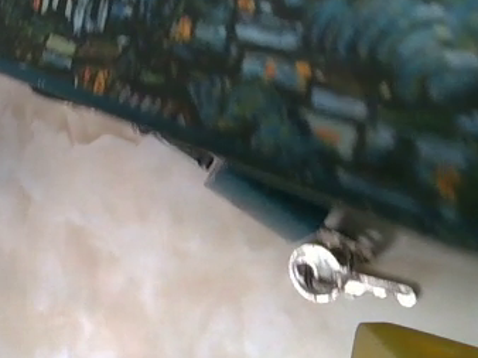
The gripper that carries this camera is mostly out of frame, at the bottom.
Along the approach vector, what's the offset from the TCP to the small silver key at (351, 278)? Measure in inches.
about 1.4 inches
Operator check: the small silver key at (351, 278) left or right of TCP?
right
